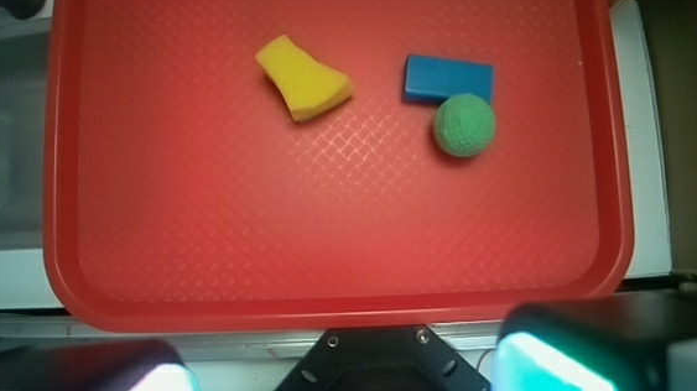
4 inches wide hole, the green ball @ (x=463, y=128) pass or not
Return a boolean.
true

